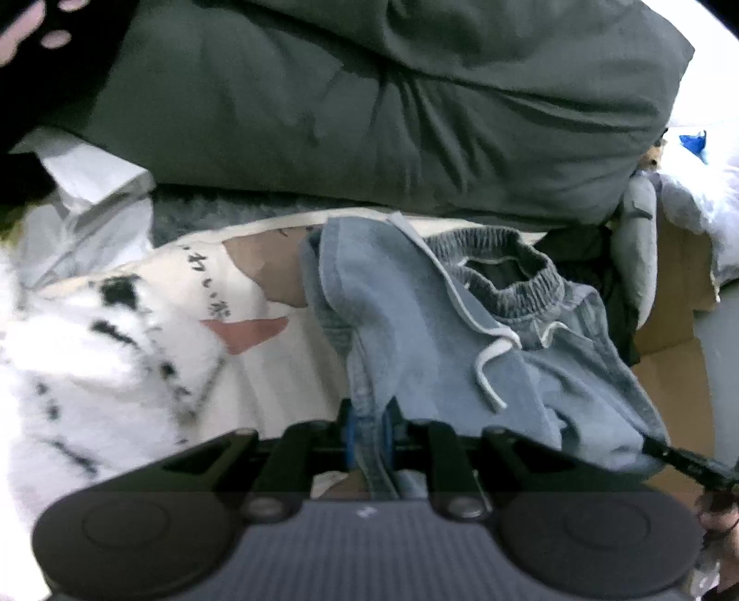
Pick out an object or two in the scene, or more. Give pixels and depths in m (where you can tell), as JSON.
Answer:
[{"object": "white cord", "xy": [503, 346]}, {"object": "large dark green pillow", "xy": [393, 107], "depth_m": 0.288}]

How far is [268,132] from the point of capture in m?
0.260

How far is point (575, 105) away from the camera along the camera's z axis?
27.9 cm

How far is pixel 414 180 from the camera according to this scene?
368 millimetres

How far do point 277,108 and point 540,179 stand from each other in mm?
336

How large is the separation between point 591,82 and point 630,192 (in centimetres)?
25.4

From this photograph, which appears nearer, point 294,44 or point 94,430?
point 94,430

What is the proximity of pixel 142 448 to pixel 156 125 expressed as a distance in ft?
0.822

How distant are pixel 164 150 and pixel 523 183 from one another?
0.419 meters

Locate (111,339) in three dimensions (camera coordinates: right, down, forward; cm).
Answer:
(-17.4, 0.8, 18.4)

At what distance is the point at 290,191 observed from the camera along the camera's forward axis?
1.169 feet

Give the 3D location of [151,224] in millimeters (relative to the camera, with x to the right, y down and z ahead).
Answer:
(-228, -109, 297)

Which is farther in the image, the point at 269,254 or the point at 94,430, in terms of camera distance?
the point at 269,254

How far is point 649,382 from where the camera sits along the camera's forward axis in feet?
1.741

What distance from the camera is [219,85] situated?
0.204 metres

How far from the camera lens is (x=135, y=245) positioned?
0.899 feet

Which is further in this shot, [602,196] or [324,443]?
[602,196]

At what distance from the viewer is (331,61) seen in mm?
228
